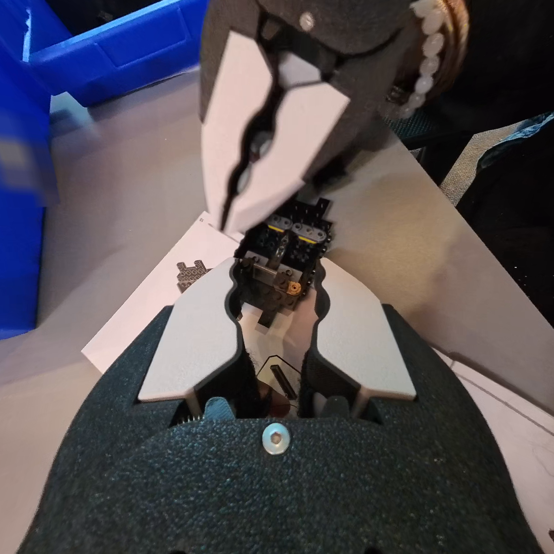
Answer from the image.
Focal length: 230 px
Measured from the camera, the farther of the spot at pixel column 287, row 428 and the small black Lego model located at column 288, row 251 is the small black Lego model located at column 288, row 251.
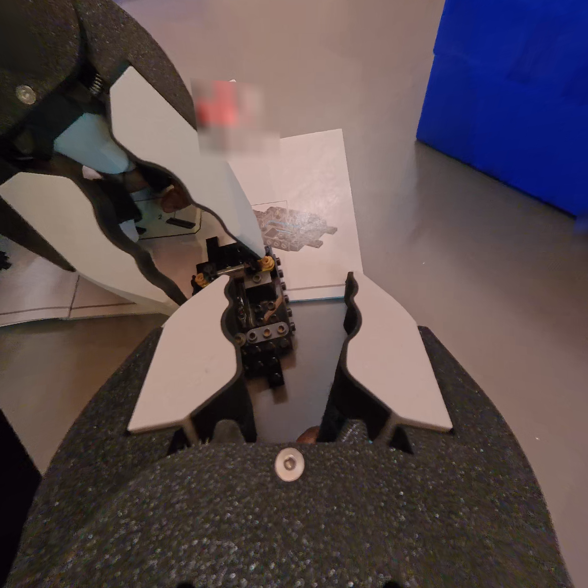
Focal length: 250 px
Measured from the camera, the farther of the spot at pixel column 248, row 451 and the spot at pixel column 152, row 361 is the spot at pixel column 152, row 361.
